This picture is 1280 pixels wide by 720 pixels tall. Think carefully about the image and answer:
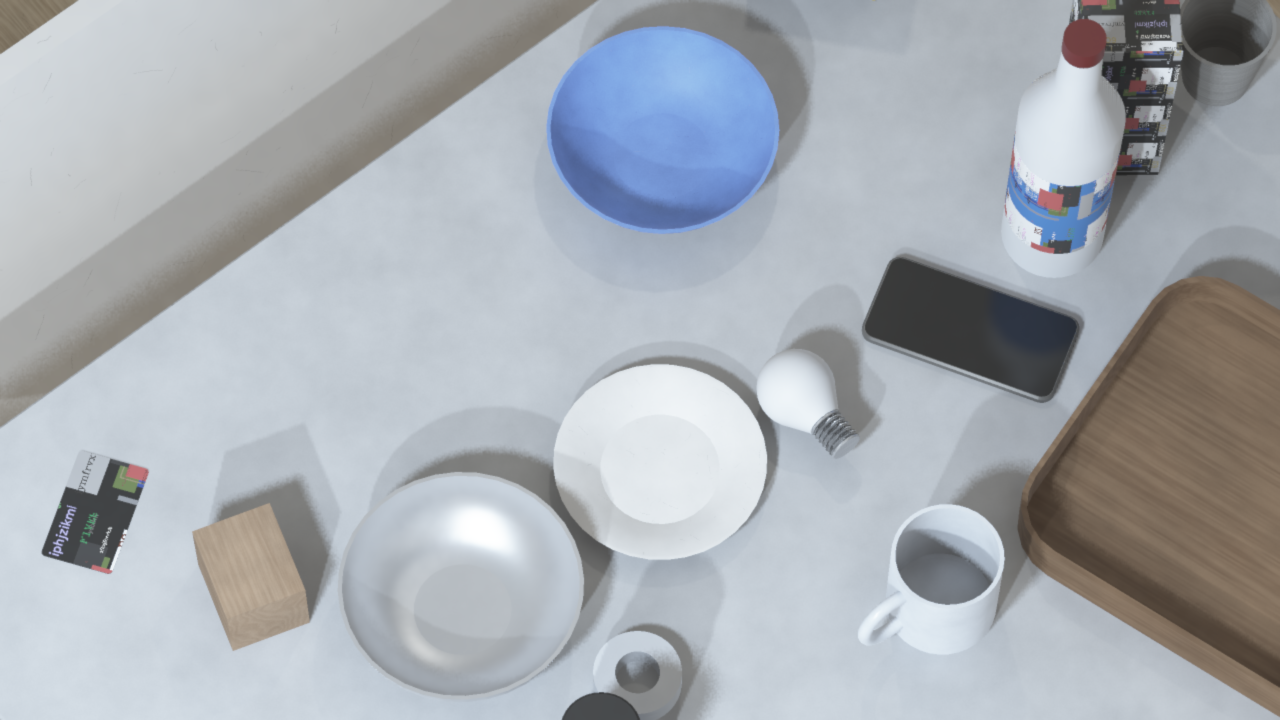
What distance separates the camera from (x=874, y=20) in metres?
3.990

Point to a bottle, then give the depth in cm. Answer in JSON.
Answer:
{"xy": [1064, 160], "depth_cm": 373.0}

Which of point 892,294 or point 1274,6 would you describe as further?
point 1274,6

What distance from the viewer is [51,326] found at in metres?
4.082

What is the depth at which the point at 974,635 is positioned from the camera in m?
3.758

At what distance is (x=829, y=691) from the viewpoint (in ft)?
12.340

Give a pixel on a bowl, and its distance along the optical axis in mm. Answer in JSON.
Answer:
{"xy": [662, 129], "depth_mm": 3946}

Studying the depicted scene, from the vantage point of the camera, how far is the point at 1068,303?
389.1cm

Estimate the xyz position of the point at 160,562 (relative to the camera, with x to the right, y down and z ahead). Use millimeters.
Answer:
(-345, 146, 3801)

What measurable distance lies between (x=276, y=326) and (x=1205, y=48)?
2.393ft

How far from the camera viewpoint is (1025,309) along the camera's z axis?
3880 millimetres

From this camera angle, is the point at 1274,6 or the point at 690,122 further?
the point at 1274,6

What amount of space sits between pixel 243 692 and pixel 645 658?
287 millimetres

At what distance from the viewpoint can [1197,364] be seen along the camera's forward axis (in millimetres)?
3867

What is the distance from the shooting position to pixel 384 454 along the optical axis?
12.590 ft

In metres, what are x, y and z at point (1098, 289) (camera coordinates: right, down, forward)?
(0.338, -0.052, 3.896)

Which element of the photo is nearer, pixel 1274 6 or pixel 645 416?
pixel 645 416

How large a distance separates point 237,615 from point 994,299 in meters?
0.610

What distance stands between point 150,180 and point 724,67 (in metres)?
0.447
